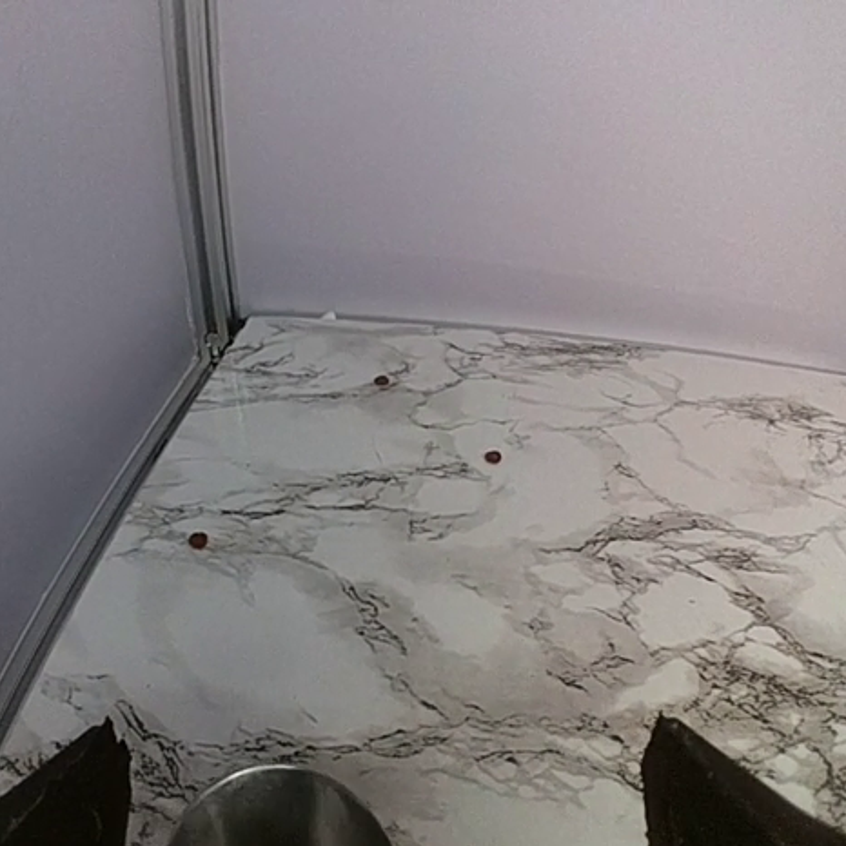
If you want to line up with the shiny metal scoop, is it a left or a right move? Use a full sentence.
To bring the tool in line with the shiny metal scoop, nudge it left.
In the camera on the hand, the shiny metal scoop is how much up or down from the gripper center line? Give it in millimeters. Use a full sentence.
Relative to where the jaws point in the wrist view, the shiny metal scoop is 87 millimetres down.
